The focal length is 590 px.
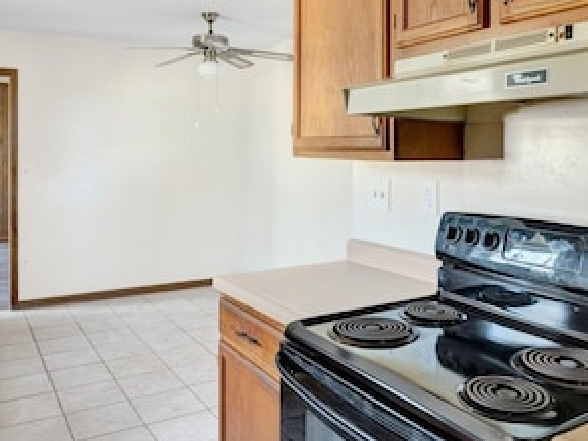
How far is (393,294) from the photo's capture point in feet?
6.08

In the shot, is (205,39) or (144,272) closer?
(205,39)

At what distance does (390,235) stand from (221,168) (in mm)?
3784

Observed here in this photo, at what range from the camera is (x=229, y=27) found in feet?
14.9

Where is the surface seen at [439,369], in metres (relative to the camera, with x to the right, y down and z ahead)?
(0.31, 0.31, 1.25)

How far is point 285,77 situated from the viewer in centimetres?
508

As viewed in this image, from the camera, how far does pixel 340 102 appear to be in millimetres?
1932

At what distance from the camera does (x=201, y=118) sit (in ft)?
18.4

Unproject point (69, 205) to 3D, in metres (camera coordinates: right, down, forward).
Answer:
(-1.91, -0.15, 5.18)

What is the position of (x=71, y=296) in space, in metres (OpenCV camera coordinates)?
(-1.90, 0.63, 5.27)

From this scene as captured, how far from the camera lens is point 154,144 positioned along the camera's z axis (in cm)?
544

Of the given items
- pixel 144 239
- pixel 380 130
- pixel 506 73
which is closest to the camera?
pixel 506 73

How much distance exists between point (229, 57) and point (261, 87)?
1.09 m

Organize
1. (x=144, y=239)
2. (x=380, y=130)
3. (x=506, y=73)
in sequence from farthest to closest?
1. (x=144, y=239)
2. (x=380, y=130)
3. (x=506, y=73)

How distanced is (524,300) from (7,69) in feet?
15.2

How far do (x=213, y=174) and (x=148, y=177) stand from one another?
615 mm

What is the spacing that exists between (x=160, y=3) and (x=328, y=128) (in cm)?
238

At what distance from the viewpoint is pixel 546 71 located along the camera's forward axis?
3.44 feet

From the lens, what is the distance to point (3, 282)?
20.0ft

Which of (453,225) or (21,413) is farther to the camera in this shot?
(21,413)

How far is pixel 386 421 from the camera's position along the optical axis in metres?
1.15

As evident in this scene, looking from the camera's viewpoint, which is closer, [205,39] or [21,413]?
[21,413]

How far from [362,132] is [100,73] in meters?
3.94
